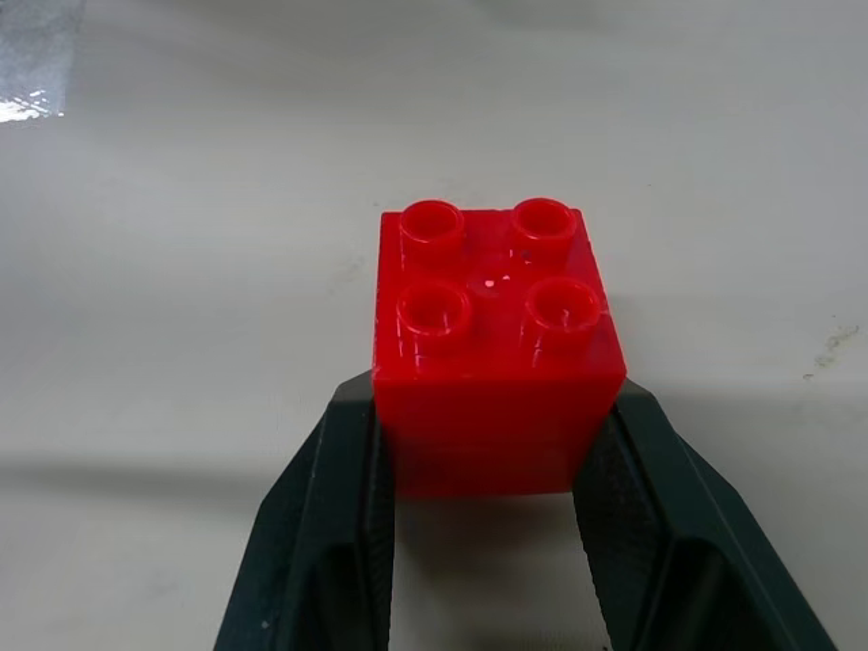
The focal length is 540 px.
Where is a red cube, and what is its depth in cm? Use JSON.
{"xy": [498, 360], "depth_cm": 6.6}
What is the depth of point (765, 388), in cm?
10.5
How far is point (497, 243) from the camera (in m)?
0.078
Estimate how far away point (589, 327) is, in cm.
6.3
